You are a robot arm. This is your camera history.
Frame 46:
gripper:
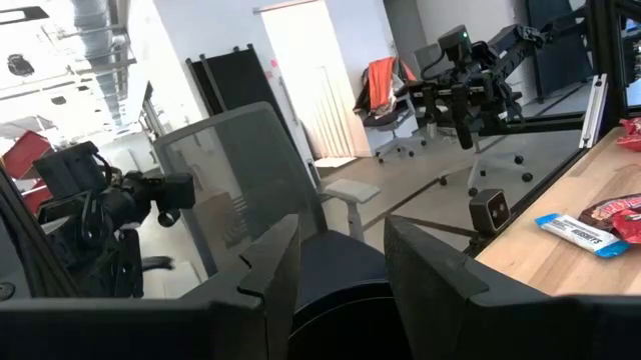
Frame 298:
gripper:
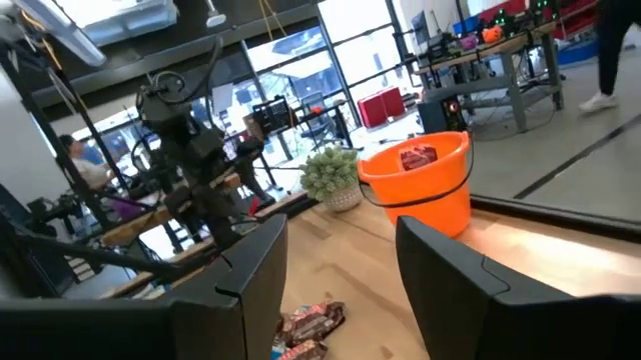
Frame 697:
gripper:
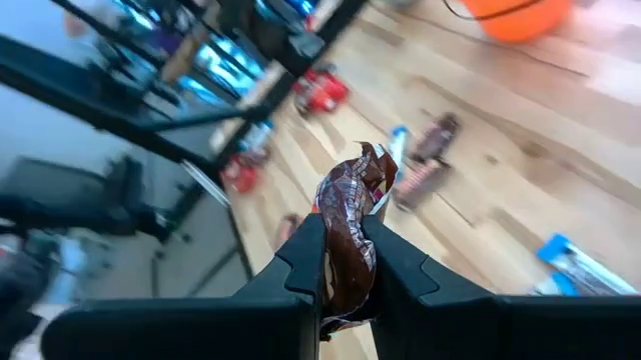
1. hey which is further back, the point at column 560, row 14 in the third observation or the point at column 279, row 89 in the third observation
The point at column 279, row 89 in the third observation
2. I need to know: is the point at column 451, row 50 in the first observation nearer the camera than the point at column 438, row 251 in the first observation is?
Nope
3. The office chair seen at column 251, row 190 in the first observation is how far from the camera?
35.1 inches
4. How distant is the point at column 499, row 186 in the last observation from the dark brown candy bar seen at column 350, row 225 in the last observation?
15.5 inches
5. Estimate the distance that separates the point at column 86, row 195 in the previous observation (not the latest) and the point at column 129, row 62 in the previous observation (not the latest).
124.5 inches
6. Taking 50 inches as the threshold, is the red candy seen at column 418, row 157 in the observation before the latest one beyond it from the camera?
Nope
